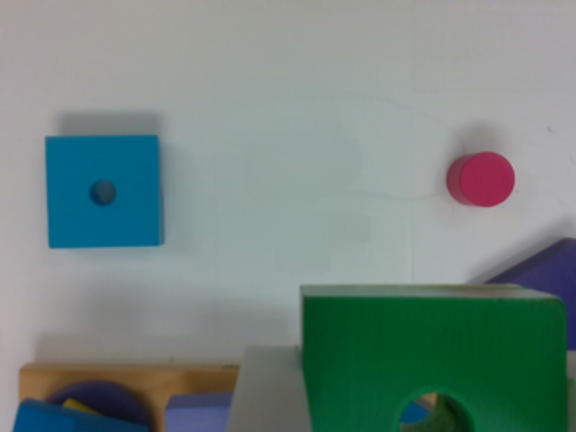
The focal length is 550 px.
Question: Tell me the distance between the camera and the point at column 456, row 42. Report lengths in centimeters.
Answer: Looks like 36.8 centimeters.

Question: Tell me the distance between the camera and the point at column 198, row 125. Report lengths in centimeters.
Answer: Looks like 36.4 centimeters.

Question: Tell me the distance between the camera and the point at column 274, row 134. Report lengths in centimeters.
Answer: Looks like 36.6 centimeters.

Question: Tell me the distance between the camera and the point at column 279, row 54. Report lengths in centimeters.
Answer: Looks like 36.4 centimeters.

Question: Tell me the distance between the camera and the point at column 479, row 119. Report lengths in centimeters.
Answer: Looks like 37.1 centimeters.

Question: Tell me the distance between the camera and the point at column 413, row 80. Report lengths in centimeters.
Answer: Looks like 36.8 centimeters.

